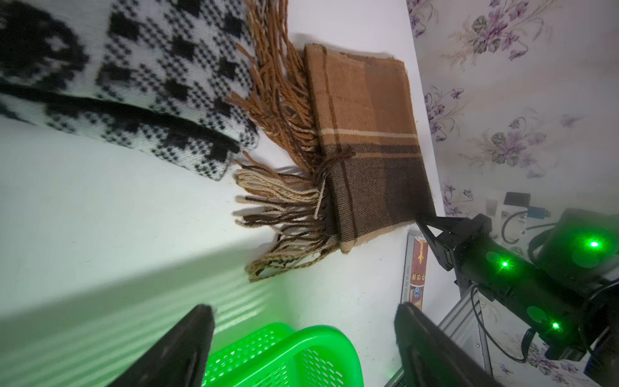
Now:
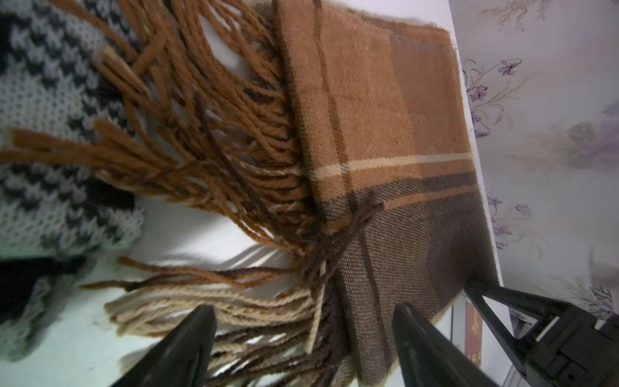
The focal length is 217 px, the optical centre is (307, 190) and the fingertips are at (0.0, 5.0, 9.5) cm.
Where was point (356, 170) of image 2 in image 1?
[341, 133]
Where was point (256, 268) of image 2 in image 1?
[293, 175]
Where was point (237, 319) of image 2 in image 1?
[282, 196]
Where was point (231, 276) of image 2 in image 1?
[283, 177]
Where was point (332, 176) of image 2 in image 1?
[329, 133]
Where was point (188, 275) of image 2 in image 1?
[264, 170]
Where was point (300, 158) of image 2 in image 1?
[314, 126]
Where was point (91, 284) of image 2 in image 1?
[235, 159]
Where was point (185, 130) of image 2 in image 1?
[271, 103]
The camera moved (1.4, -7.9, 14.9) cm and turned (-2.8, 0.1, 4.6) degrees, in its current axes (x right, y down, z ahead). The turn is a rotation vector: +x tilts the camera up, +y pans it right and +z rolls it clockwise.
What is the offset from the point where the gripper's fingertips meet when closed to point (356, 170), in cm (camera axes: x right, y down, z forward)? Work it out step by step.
Same point in image 1: (341, 133)
Lens distortion: small, but non-square pixels can throw off triangulation
Depth by eye ~ 15.8 cm
Right of the camera = (x - centre x) * depth / focal length = (356 - 307) * 15.8 / 217 = 3.6 cm
Down from the camera = (y - centre y) * depth / focal length = (170 - 190) * 15.8 / 217 = -1.5 cm
Offset = (right, down, depth) - fingertips = (3.6, -1.5, 15.8) - (0.0, 5.0, 9.5) = (3.6, -6.5, 6.3) cm
Is that point where the fingertips would close? no
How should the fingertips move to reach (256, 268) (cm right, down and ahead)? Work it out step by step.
Same point in image 1: (293, 175)
Lens distortion: small
Corrected for the turn = (293, 175) rotated by (2.8, -0.1, -4.6) degrees = (291, 166)
Shift in y = 166 - 268 = -102 px
Pixels from centre = 166 - 190 = -24 px
Depth = (focal length * move down - pixels from centre * move ahead) / shift = (217 * (-7.9) - (-24) * 14.9) / (-102) = (-1714.3 - (-357.6)) / (-102) = -1356.7 / (-102) = 13.3 cm
Right of the camera ~ -3.1 cm
Down from the camera ~ 4.4 cm
Offset = (right, down, depth) - fingertips = (-3.1, 4.4, 13.3) - (0.0, 5.0, 9.5) = (-3.1, -0.6, 3.8) cm
Is that point where the fingertips would close? no
